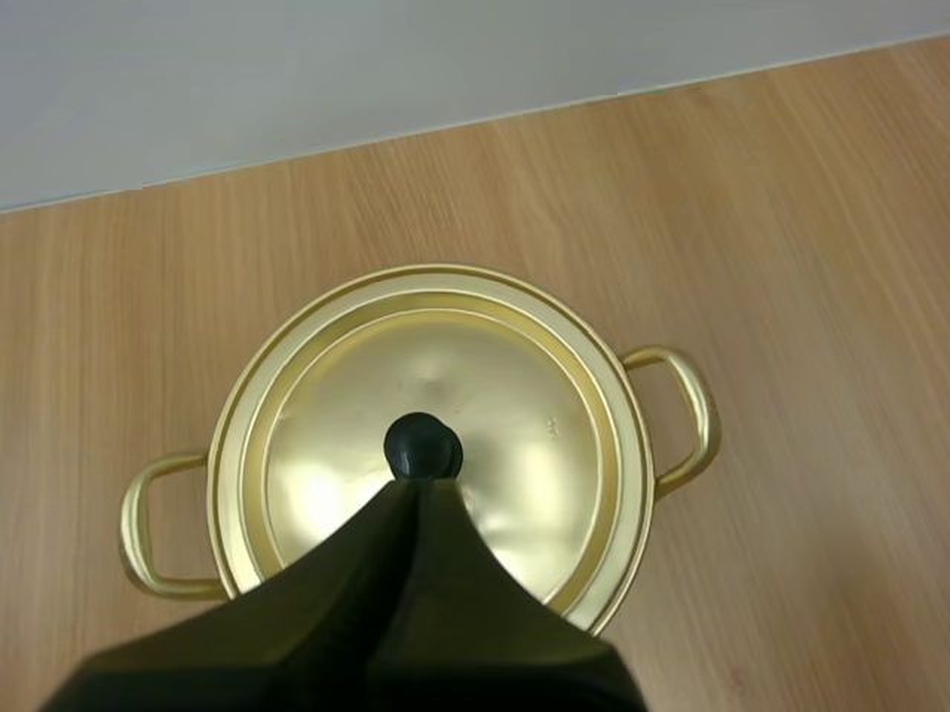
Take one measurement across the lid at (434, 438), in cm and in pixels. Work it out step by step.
Actual size ≈ 16.7 cm
Edges: (221, 418), (651, 460)
Size in pixels = √((651 − 221)² + (460 − 418)²) = 432 px
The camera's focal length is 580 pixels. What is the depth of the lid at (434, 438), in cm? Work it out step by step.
Depth = focal length × actual size / size in pixels = 580 × 16.7 / 432 = 22.4 cm
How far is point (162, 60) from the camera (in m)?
0.272
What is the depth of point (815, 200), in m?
0.334
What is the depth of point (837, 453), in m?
0.285
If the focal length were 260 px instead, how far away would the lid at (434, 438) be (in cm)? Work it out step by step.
Depth = focal length × actual size / size in pixels = 260 × 16.7 / 432 = 10.1 cm
